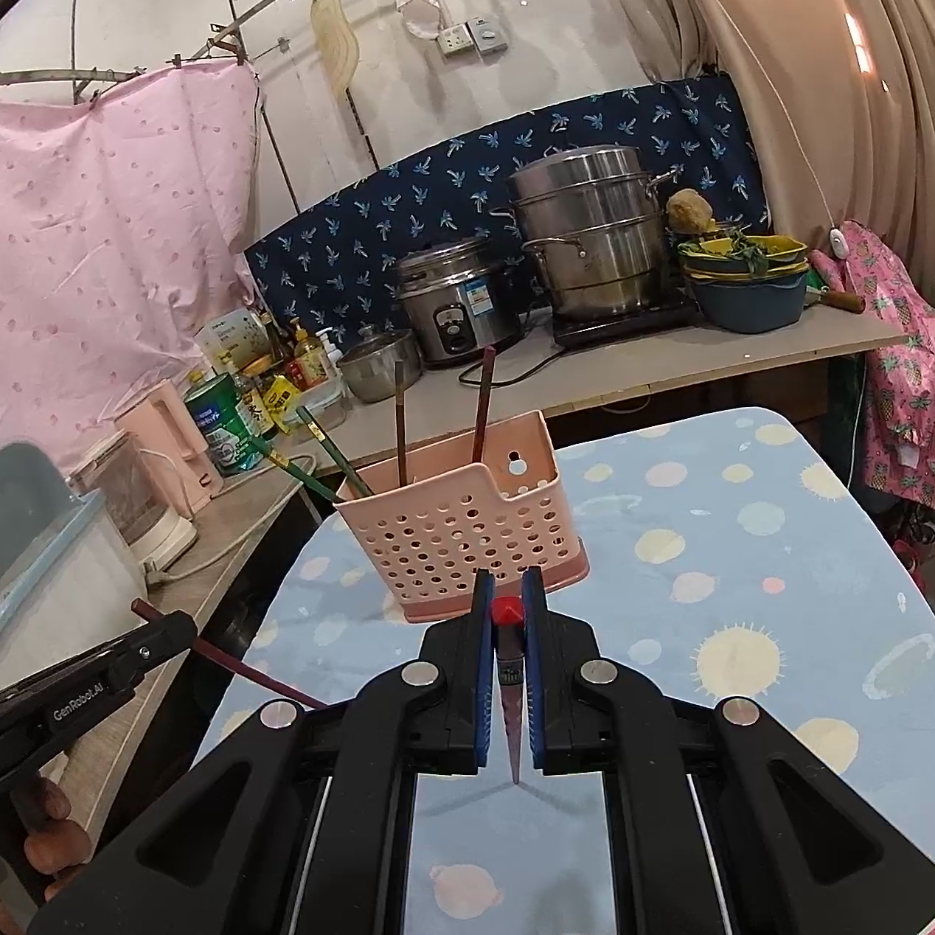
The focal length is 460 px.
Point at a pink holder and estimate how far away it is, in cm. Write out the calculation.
Pixel: (497, 513)
Edge pixels: (368, 554), (564, 493)
Span in the image = √((564 - 368)² + (554 - 493)²) = 205 px
Real span ≈ 17.9 cm
Distance from the camera = focal length · real span / span in the image = 460 · 17.9 / 205 = 40.2 cm
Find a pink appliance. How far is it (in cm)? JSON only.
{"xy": [161, 424], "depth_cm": 64.2}
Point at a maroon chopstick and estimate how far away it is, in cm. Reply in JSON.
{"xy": [206, 650], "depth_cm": 17.8}
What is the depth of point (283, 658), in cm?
42.8
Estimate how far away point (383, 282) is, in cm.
116.8
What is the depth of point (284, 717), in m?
0.061
